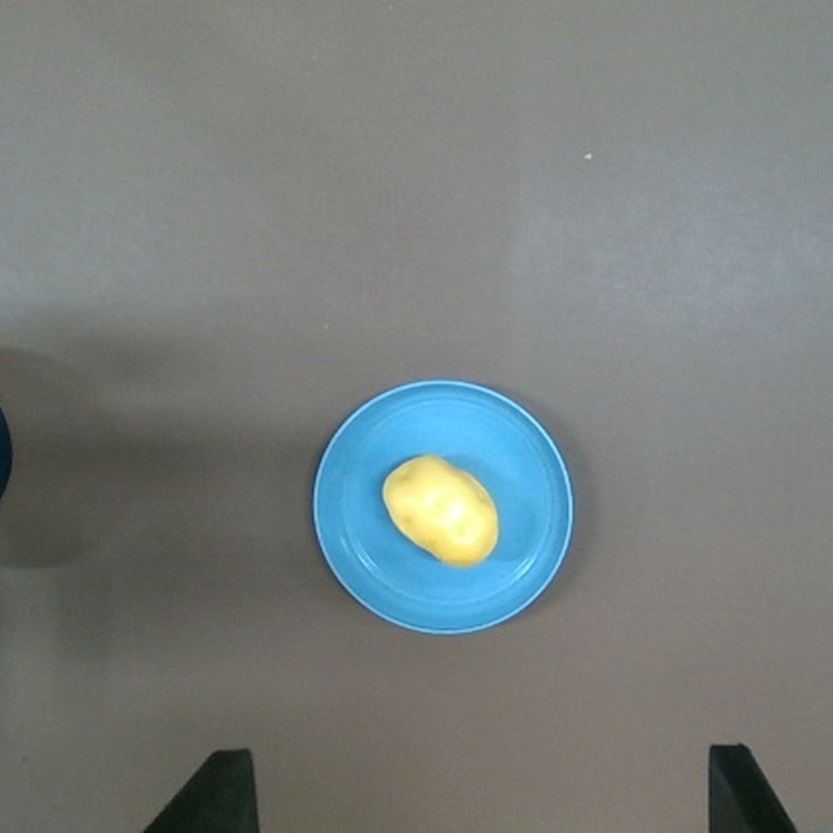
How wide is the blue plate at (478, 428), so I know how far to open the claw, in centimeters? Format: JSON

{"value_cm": 19.5}

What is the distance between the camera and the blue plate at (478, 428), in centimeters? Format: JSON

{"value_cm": 58.2}

